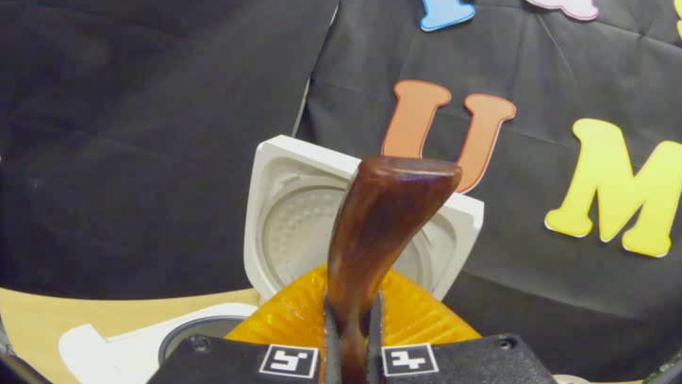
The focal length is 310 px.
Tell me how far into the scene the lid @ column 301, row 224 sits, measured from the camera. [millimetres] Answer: The lid @ column 301, row 224 lies at roughly 323 mm from the camera.
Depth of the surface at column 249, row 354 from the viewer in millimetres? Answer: From the viewpoint of this photo, the surface at column 249, row 354 is 74 mm away.
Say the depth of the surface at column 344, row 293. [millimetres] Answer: The surface at column 344, row 293 sits 104 mm from the camera.
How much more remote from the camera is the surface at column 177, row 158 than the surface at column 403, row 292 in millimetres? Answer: The camera's distance to the surface at column 177, row 158 is greater than its distance to the surface at column 403, row 292 by 728 mm.
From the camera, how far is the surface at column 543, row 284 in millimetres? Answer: From the viewpoint of this photo, the surface at column 543, row 284 is 554 mm away.
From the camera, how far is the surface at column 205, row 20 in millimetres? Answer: From where the picture was taken, the surface at column 205, row 20 is about 729 mm away.
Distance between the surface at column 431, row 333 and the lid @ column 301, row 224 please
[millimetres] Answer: The direct distance between the surface at column 431, row 333 and the lid @ column 301, row 224 works out to 244 mm.
